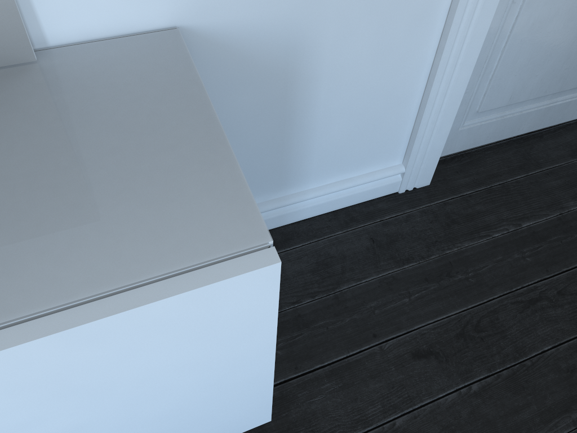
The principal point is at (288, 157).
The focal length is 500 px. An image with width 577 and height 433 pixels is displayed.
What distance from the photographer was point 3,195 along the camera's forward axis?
28.1 feet

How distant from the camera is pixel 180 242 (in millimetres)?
9962

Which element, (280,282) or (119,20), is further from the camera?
(280,282)

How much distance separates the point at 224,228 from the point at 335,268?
9049 millimetres

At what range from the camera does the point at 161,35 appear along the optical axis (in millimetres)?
10067

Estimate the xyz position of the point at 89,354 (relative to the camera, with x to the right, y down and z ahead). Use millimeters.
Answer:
(-234, 232, 583)

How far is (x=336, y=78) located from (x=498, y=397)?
872 mm

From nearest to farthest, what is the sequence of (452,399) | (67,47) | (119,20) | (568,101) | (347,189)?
(119,20) < (452,399) < (347,189) < (568,101) < (67,47)

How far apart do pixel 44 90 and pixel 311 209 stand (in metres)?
8.87

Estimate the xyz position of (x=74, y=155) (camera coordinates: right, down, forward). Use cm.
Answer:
(-403, -3, 934)

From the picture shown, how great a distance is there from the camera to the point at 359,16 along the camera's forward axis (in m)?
1.11

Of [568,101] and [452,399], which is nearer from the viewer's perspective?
[452,399]

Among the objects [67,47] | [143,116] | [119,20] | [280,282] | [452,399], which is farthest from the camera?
[143,116]

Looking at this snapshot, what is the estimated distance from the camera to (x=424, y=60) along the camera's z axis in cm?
129

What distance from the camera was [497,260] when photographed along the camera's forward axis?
1.48 m

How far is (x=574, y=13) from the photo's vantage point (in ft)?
4.82

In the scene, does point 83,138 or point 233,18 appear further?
point 83,138

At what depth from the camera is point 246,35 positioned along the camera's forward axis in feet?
3.39

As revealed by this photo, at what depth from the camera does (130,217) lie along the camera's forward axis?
9.69m

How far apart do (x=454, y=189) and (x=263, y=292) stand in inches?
47.1

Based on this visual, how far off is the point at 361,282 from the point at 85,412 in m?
0.87

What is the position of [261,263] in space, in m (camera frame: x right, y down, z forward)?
(-0.03, 0.13, 0.60)

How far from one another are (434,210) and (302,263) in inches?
18.9
